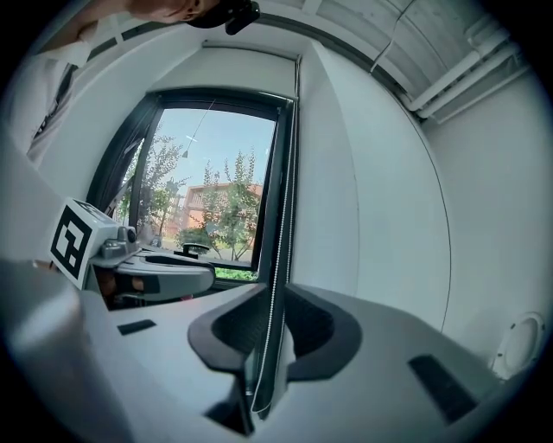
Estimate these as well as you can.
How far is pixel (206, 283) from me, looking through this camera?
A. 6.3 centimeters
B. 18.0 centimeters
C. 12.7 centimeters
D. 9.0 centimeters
C. 12.7 centimeters
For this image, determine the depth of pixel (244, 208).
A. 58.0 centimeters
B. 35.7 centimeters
A. 58.0 centimeters
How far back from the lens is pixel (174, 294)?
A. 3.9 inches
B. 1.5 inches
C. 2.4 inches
A. 3.9 inches
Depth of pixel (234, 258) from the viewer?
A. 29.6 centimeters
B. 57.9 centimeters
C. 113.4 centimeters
B. 57.9 centimeters
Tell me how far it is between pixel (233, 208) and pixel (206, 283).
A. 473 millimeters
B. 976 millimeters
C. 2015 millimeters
A. 473 millimeters
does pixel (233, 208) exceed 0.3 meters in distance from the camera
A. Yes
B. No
A. Yes
